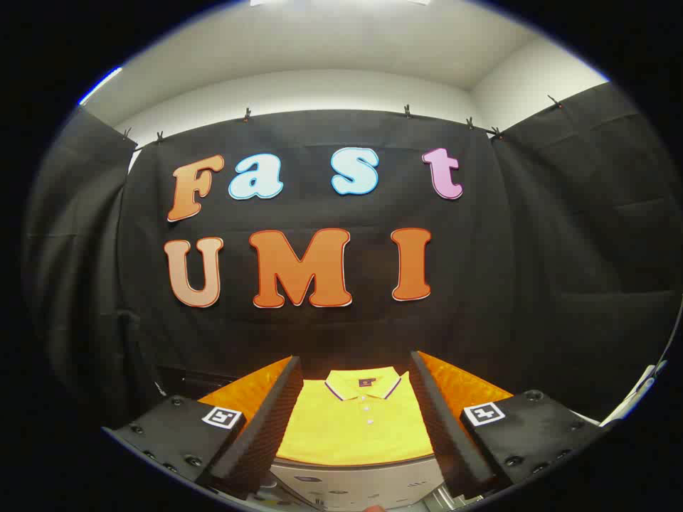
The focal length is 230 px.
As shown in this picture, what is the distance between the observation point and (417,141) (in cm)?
92.7

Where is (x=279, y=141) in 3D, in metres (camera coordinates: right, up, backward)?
(-0.280, 0.579, -0.864)

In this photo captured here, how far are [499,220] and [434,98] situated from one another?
3.309 ft

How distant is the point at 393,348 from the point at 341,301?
0.320 m

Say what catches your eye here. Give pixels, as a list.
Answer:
- white appliance panel [358,483]

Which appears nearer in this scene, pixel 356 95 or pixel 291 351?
pixel 291 351

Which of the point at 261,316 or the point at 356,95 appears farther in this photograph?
the point at 356,95

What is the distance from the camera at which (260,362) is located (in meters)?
0.807

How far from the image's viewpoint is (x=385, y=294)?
86.2cm

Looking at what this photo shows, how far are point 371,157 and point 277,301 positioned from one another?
2.538ft

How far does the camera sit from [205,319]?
79.6 cm

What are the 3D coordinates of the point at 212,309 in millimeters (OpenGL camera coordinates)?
(-528, -244, -800)

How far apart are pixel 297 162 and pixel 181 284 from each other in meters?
0.762

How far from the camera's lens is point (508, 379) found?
2.685 ft

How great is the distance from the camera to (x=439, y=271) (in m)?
0.881

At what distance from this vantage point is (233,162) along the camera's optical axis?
2.744 ft

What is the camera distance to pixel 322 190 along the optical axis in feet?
2.838
